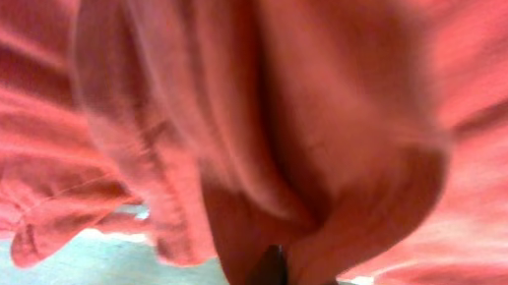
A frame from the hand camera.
Q1. How much does the wrist need to advance for the fingertips to be even with the red cloth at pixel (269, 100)? I need it in cm.
A1. Around 3.3 cm to go.

Q2. Estimate the left/right move needed to align the gripper with the red cloth. I need it in cm.
A2. Should be 0.7 cm to the left.

